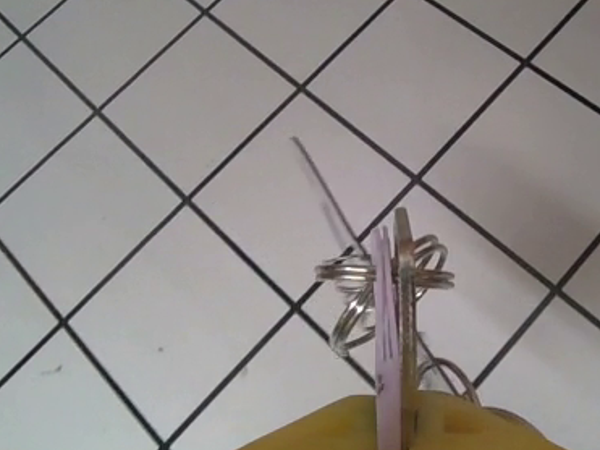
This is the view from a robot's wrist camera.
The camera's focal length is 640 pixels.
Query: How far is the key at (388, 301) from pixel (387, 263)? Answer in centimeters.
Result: 0.5 cm
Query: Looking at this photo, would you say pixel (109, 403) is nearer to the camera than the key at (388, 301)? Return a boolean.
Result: false
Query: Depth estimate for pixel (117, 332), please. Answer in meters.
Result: 0.384 m
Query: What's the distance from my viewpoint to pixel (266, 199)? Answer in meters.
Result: 0.388 m
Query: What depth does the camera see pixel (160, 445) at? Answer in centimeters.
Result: 35.4 cm
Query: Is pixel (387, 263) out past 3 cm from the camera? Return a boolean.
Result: true
